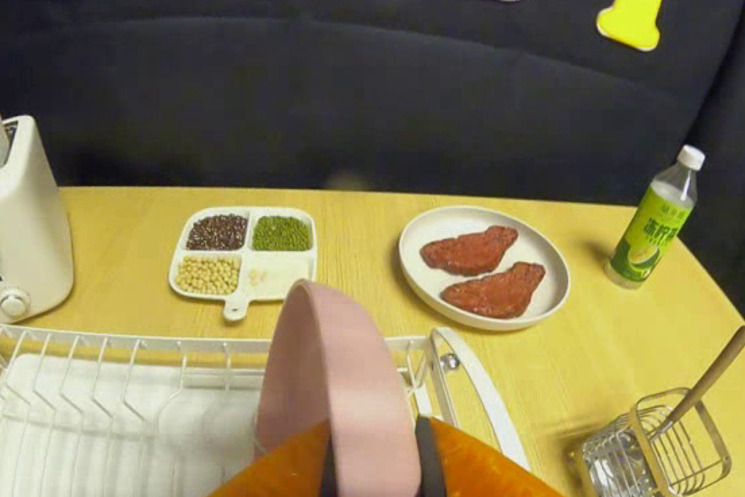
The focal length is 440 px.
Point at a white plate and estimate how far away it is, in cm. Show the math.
Location: (456, 219)
Endpoints: (398, 247), (567, 290)
Span in pixels = √((567 - 398)² + (290 - 247)²) = 174 px
Real span ≈ 19.9 cm
Depth = focal length · real span / span in pixels = 440 · 19.9 / 174 = 50.3 cm
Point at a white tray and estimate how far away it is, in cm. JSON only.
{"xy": [282, 266], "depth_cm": 44.5}
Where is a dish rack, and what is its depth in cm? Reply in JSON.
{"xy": [89, 426], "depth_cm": 27.0}
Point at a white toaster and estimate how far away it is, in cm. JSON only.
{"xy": [12, 210], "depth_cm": 27.5}
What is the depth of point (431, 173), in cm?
68.3
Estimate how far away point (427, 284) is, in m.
0.46
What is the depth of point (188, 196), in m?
0.55
